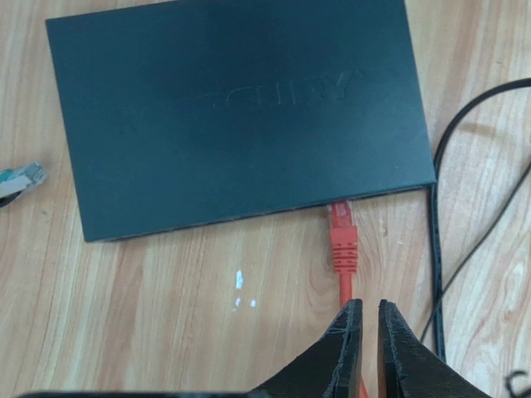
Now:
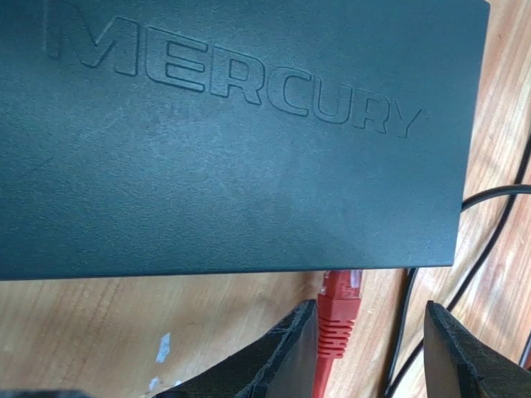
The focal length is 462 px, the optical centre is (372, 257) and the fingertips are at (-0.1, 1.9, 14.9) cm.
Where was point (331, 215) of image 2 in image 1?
[295, 167]
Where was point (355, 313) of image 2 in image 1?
[356, 237]
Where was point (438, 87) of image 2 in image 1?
[365, 51]
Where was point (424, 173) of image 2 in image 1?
[368, 118]
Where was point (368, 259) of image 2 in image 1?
[337, 191]
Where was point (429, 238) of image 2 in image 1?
[397, 164]
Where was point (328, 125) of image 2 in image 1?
[276, 110]
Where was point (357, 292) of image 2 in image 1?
[350, 220]
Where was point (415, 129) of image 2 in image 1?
[351, 88]
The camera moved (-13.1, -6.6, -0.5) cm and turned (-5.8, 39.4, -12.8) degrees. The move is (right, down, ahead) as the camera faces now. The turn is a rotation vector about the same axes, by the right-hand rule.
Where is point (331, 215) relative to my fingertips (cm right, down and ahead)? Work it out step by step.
Same point in image 1: (295, 167)
Lens distortion: small
Without the rotation = (295, 167) rotated by (5.8, -39.4, 12.8) degrees = (-116, -12)
Disparity in x = -116 - 331 = -447 px
Pixels from centre = -116 - 372 = -488 px
Depth = (focal length · move right - pixels from centre · move ahead) / disparity = (462 · (-13.1) - (-488) · (-0.5)) / (-447) = (-6052.2 - 244) / (-447) = -6296.2 / (-447) = 14.1 cm
Right of the camera = (x - centre x) · depth / focal length = (331 - 372) · 14.1 / 462 = -1.3 cm
Down from the camera = (y - centre y) · depth / focal length = (215 - 257) · 14.1 / 462 = -1.3 cm
Offset = (right, down, depth) - fingertips = (-1.3, -1.3, 14.1) - (-0.1, 1.9, 14.9) = (-1.2, -3.2, -0.8) cm
Would closing now pinch that exact spot? no
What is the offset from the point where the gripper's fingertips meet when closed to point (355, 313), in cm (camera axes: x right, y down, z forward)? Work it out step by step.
Same point in image 1: (356, 237)
Lens distortion: small
Without the rotation = (356, 237) rotated by (5.8, -39.4, 12.8) degrees = (-20, 125)
Disparity in x = -20 - 355 = -375 px
Pixels from centre = -20 - 372 = -392 px
Depth = (focal length · move right - pixels from centre · move ahead) / disparity = (462 · (-13.1) - (-392) · (-0.5)) / (-375) = (-6052.2 - 196) / (-375) = -6248.2 / (-375) = 16.7 cm
Right of the camera = (x - centre x) · depth / focal length = (355 - 372) · 16.7 / 462 = -0.6 cm
Down from the camera = (y - centre y) · depth / focal length = (313 - 257) · 16.7 / 462 = 2.0 cm
Offset = (right, down, depth) - fingertips = (-0.6, 2.0, 16.7) - (-0.1, 1.9, 14.9) = (-0.5, 0.1, 1.8) cm
Would closing now pinch that exact spot? maybe
